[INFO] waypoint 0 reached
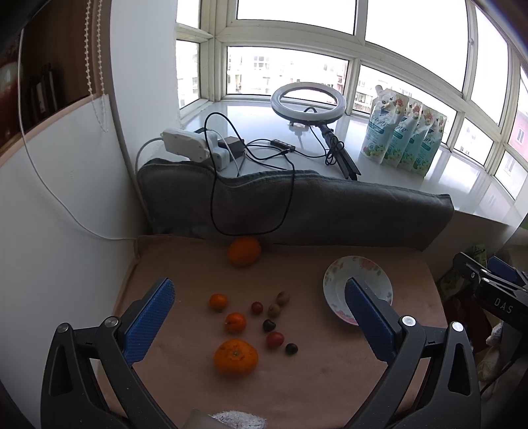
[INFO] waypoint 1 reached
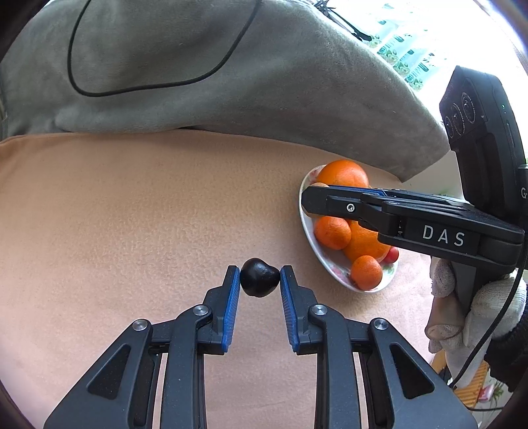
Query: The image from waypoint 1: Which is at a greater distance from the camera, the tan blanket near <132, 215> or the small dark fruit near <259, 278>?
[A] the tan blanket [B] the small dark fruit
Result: A
